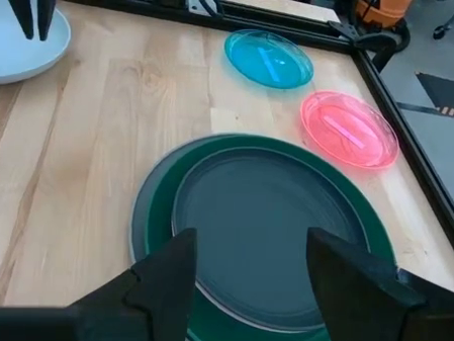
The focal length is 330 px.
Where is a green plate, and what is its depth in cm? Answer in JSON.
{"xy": [232, 340], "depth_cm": 24.5}
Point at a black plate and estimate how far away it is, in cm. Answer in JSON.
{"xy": [254, 196], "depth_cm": 34.9}
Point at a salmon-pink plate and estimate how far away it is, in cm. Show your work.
Location: (349, 131)
Edge pixels: (302, 106), (397, 154)
Apparent size = sqrt((397 - 302)^2 + (154 - 106)^2) = 106 px
True size: about 15.9 cm
Depth = focal length * true size / apparent size = 330 * 15.9 / 106 = 49.5 cm
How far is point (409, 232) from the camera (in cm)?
40.6
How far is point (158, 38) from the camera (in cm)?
51.8
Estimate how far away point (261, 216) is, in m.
0.338
